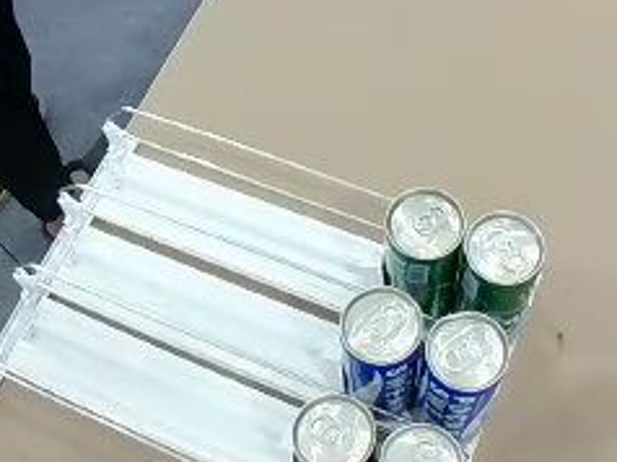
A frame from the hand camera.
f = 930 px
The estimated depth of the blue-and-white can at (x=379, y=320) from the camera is 22.5 in.
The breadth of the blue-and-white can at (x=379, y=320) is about 1.9 in.
